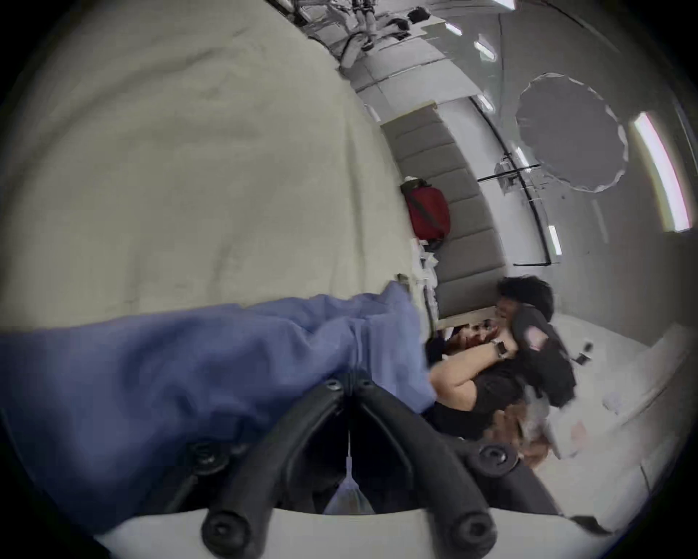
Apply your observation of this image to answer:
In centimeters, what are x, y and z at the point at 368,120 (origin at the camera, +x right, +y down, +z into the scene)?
(8.0, -67.1, 69.8)

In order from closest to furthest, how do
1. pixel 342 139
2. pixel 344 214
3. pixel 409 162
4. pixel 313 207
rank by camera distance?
pixel 313 207 < pixel 344 214 < pixel 342 139 < pixel 409 162

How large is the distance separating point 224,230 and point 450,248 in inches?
34.55

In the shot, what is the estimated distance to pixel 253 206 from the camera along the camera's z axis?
119 mm

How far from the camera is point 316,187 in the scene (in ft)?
0.638

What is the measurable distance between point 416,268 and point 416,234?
22.8 centimetres

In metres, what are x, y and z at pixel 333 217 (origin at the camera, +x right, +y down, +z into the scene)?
(-0.017, -0.067, 0.213)

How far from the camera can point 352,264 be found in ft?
0.740

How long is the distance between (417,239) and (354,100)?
60.3cm

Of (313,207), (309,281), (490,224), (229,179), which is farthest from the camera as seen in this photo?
(490,224)

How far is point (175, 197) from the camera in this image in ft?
0.233

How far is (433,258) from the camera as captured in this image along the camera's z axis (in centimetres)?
75.4

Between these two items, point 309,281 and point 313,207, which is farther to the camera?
point 313,207

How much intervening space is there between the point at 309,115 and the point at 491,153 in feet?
24.966

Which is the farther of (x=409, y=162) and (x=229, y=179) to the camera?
(x=409, y=162)

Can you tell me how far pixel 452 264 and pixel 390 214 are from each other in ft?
1.589

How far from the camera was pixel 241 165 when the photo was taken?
112mm

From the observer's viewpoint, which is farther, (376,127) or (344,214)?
(376,127)

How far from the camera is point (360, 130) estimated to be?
467mm

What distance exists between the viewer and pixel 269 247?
0.127m

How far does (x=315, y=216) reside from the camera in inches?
7.16

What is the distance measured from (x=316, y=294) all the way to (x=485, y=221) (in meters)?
0.882

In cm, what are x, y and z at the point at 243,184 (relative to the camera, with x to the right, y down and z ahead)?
(-6.8, -6.1, 11.2)
